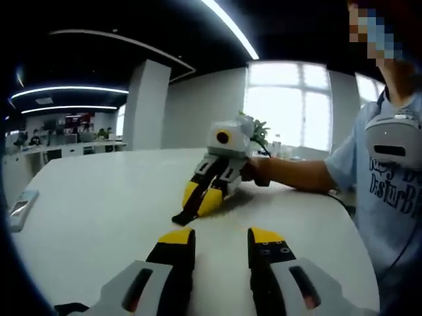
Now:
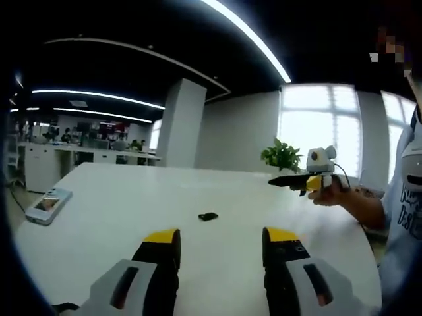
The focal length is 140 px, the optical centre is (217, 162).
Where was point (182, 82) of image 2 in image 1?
[146, 63]
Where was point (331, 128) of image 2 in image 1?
[300, 104]
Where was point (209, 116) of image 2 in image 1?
[174, 96]
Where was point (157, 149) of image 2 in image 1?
[123, 134]
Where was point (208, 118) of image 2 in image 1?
[172, 98]
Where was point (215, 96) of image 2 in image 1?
[179, 75]
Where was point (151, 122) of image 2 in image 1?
[116, 108]
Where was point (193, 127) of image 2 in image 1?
[158, 108]
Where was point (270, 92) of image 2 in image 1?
[236, 69]
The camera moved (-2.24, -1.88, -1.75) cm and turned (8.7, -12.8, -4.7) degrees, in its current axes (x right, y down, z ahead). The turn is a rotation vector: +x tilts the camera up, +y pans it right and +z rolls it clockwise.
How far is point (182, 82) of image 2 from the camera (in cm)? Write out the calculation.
Match in image 1: (146, 63)
Lens distortion: too large to triangulate
Estimated depth ≈ 246.9 cm
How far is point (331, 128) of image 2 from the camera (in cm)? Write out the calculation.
Match in image 1: (300, 104)
Lens distortion: too large to triangulate
Estimated depth ≈ 153.2 cm
